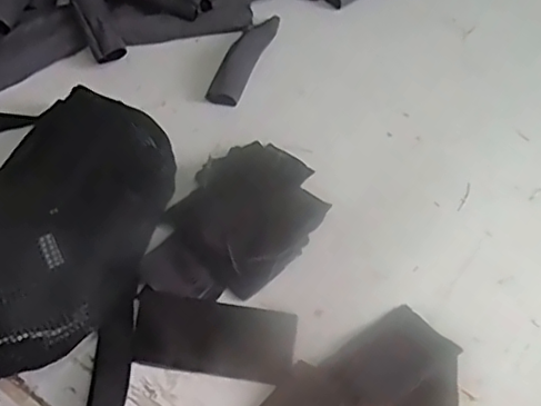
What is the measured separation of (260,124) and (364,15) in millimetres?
207

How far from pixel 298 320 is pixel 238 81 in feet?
0.884

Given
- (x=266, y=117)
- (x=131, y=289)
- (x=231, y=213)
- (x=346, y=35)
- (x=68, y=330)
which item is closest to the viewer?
(x=68, y=330)

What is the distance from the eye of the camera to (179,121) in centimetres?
61.5

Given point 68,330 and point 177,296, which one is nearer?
point 68,330

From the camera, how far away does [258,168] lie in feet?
1.835

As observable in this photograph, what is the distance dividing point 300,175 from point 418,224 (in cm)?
10.9

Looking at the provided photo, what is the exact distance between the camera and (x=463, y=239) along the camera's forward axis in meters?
0.515

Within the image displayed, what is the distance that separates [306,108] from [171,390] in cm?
30.5

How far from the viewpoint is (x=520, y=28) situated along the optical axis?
69.8 centimetres

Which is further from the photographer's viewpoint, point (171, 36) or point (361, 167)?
point (171, 36)

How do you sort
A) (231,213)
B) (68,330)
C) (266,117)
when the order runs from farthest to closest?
(266,117) > (231,213) > (68,330)

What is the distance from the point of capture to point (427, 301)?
479mm

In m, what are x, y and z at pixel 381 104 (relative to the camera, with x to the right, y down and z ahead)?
(0.108, -0.096, 0.620)

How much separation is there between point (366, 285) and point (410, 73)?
25.9cm

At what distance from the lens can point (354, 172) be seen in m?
0.562

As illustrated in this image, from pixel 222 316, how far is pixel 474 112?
316mm

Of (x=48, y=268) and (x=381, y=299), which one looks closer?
(x=48, y=268)

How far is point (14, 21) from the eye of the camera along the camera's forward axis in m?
0.680

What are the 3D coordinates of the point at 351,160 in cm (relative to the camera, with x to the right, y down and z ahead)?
(7.3, -3.8, 57.4)

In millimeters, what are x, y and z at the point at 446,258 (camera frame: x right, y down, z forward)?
(138, 44, 503)

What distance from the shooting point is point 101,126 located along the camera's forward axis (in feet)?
1.690

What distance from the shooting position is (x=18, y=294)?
41.0 cm
